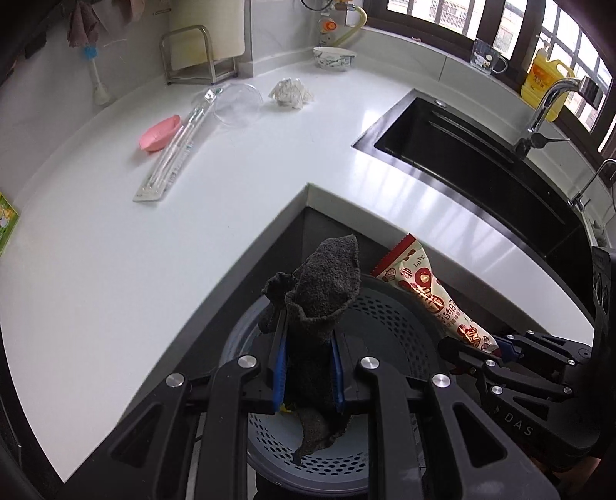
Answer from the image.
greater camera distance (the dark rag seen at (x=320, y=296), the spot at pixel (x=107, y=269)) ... the spot at pixel (x=107, y=269)
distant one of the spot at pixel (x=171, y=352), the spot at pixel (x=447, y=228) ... the spot at pixel (x=447, y=228)
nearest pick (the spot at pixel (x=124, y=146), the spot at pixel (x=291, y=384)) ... the spot at pixel (x=291, y=384)
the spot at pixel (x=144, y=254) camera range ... 7.4 inches
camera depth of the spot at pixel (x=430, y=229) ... 8.8 inches
